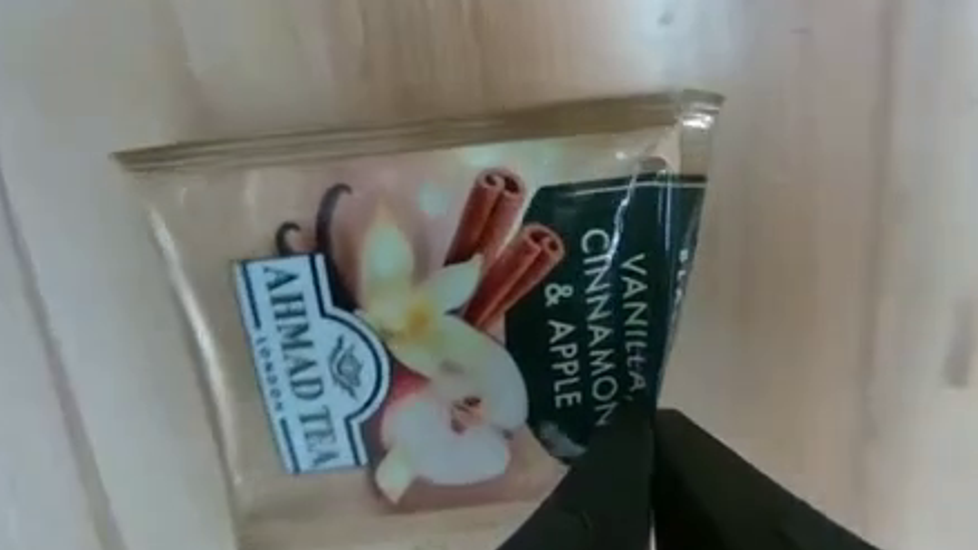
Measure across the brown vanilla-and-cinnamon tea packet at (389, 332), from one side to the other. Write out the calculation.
Physical size ~ 6.7 cm
Edges: (198, 353), (678, 302)
Size in pixels = sqrt((678 - 198)**2 + (353 - 302)**2) = 483 px
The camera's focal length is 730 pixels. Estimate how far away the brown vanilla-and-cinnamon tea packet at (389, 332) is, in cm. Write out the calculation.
Distance = focal length * physical size / size in pixels = 730 * 6.7 / 483 = 10.1 cm
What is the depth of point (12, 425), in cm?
10.1
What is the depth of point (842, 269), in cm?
11.2
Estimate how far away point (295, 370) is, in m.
0.100
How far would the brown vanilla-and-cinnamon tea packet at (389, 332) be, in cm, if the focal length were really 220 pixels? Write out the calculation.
Distance = focal length * physical size / size in pixels = 220 * 6.7 / 483 = 3.1 cm
